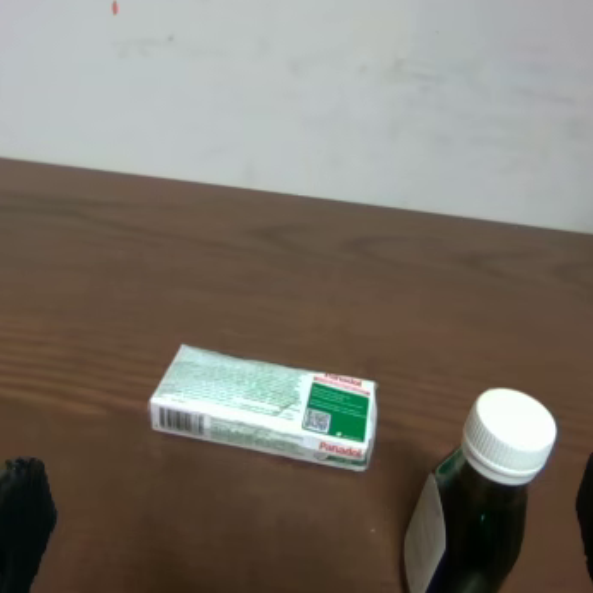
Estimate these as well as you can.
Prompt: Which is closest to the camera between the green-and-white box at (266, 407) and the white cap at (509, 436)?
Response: the white cap

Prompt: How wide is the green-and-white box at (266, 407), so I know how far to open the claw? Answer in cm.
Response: 4.9cm

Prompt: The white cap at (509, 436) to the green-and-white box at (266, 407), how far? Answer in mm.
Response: 145mm

